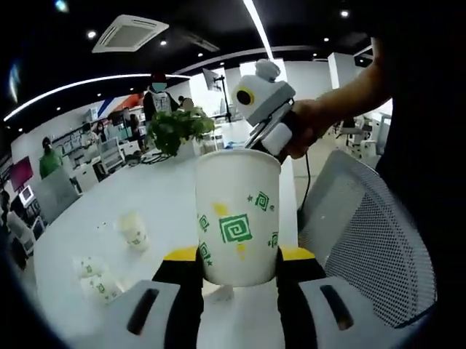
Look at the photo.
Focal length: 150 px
Query: Edge to edge, how wide is the paper cup at column 237, row 179?
1) 5.3 cm 2) 8.1 cm 3) 3.5 cm 4) 2.3 cm
Result: 1)
Query: The plant or the paper cup at column 237, row 179: which one is farther away from the camera?
1) the plant 2) the paper cup
Result: 1)
